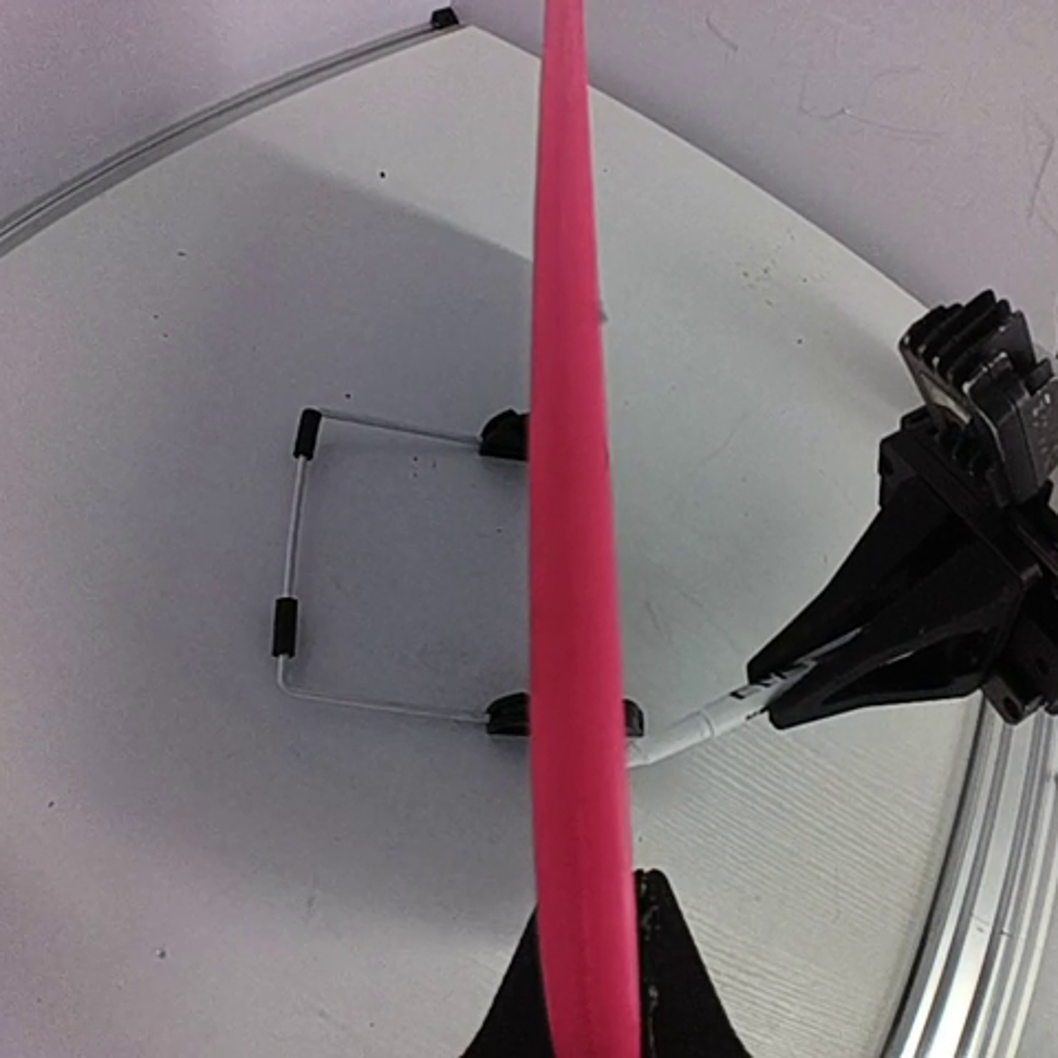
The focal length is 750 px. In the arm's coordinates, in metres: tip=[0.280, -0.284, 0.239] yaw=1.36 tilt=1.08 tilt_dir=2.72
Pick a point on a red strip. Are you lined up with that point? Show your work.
Red strip: at (576, 660)
Where the gripper would land if lowered straight down: (420, 933)
Gap right in the image ≈ -0.023 m (measured in the arm's xy plane; from this camera angle, the point appears right of the landing spot)
Gap up in the image ≈ 0.011 m
Image right, in the arm's axes = (cos(yaw), sin(yaw)) = (cos(1.36), sin(1.36)) = (0.209, 0.978)
Image up, in the arm's axes = (-sin(yaw), cos(yaw)) = (-0.978, 0.209)
Move = gap right × image right + gap up × image up = -0.023 × (0.209, 0.978) + 0.011 × (-0.978, 0.209) = (-0.016, -0.020) m
New position = tip + move = (0.280, -0.284) + (-0.016, -0.020) = (0.264, -0.304) m
Length of the move = √((-0.016)² + (-0.020)²) = 0.026 m
Lined up (within 0.02 m)? 0.026 ≥ 0.02, so no
